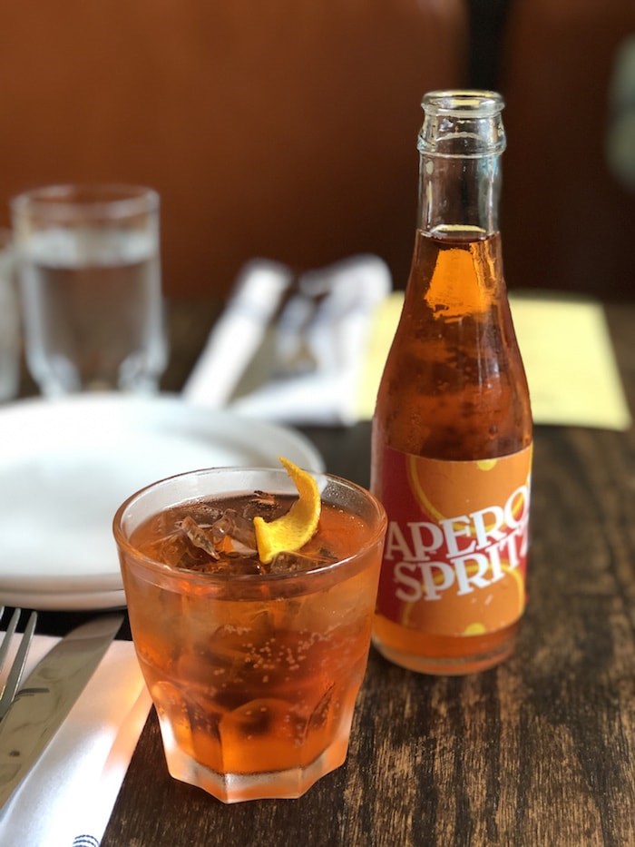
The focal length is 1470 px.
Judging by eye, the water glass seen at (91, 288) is 78 cm from the camera.
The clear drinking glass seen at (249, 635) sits 45 cm from the camera.
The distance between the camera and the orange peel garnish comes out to 48 cm.
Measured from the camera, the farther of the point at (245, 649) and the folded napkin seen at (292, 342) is the folded napkin seen at (292, 342).
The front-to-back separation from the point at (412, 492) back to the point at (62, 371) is 29 cm.
